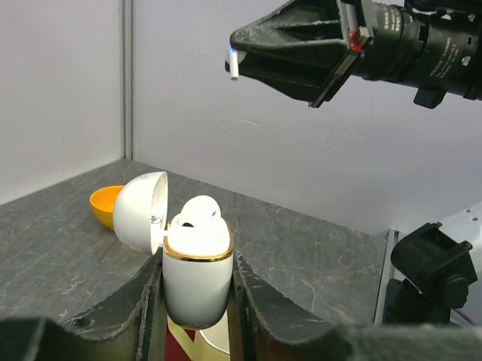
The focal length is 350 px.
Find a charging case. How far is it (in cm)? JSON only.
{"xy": [197, 254], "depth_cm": 10.4}
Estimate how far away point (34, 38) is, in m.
0.690
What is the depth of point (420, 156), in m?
0.678
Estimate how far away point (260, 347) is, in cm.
6.4
